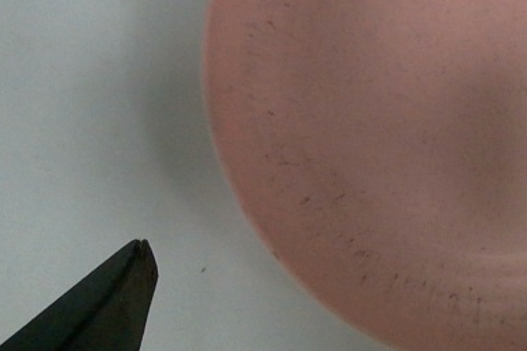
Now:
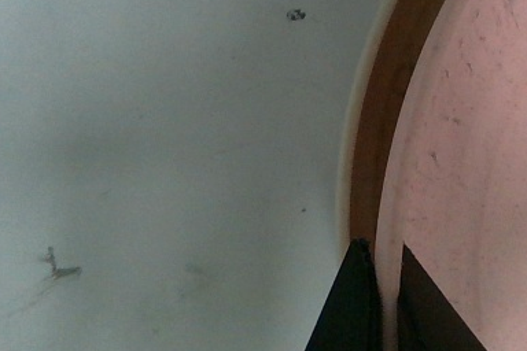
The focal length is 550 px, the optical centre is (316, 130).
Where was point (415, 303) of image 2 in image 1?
on the gripper
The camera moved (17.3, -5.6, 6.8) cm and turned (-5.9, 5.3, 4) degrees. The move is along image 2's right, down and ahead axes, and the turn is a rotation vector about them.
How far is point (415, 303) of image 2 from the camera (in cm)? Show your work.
Same point in image 1: it moves with the camera, so can't triangulate
Estimated depth ~ 8.1 cm
